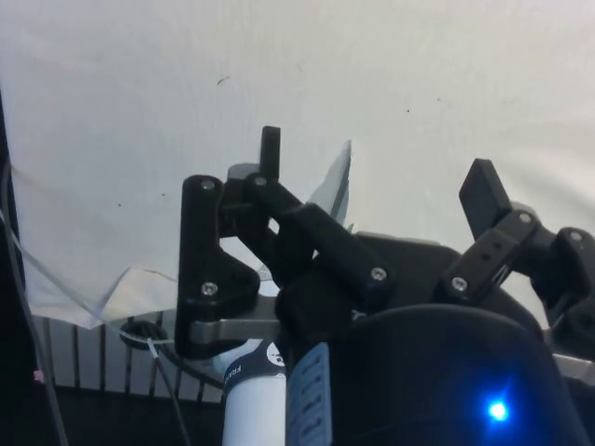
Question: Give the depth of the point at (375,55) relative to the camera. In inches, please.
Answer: 22.4 in

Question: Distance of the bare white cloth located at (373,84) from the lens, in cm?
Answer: 58.9 cm

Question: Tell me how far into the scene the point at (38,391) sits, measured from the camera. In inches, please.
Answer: 37.1 in

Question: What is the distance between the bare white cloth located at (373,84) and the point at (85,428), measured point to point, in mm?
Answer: 723 mm

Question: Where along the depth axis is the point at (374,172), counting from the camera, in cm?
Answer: 66.2 cm

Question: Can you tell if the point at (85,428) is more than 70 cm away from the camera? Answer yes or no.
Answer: yes

